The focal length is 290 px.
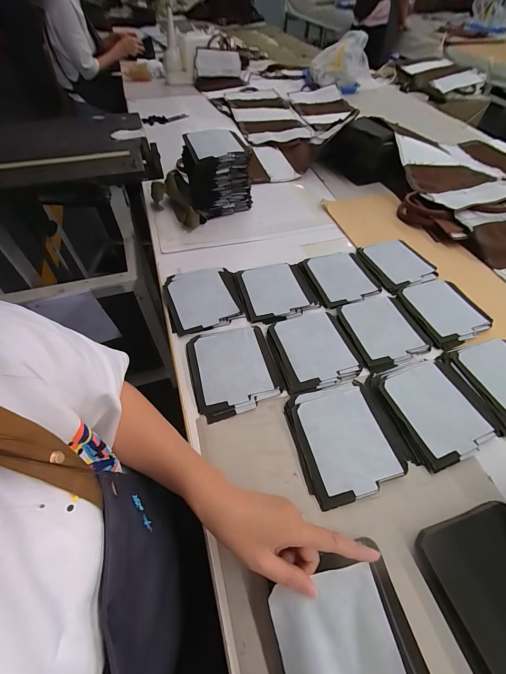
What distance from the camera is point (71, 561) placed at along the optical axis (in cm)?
20.3

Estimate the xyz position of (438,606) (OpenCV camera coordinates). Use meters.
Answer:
(0.200, 0.292, 0.316)

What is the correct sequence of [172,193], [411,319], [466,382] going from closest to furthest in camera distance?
[466,382]
[411,319]
[172,193]

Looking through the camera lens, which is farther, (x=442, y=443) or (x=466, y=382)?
(x=466, y=382)

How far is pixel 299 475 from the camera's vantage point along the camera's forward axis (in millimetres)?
391

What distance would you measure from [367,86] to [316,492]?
1753 millimetres

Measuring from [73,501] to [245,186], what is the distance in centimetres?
70.7

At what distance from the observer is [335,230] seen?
0.731 metres

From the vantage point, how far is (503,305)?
0.573 m

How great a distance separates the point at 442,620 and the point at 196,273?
0.609 metres

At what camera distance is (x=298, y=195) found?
845 millimetres

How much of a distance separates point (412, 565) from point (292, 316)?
385mm

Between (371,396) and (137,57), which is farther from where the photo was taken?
(137,57)

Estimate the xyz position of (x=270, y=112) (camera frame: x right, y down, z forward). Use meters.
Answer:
(0.067, -0.847, 1.103)

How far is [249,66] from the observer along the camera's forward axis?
4.607 feet

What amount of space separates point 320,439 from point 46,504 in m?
0.315

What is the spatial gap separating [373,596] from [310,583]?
0.200 ft

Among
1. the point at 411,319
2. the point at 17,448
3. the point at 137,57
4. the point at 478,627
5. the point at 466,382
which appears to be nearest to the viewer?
the point at 17,448

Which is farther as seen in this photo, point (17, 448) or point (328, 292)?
point (328, 292)

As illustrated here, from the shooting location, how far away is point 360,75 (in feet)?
4.320

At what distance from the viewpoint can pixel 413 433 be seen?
1.388ft

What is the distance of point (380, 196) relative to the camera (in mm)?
807

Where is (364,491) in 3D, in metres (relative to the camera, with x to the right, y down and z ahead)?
(0.142, 0.196, 0.372)
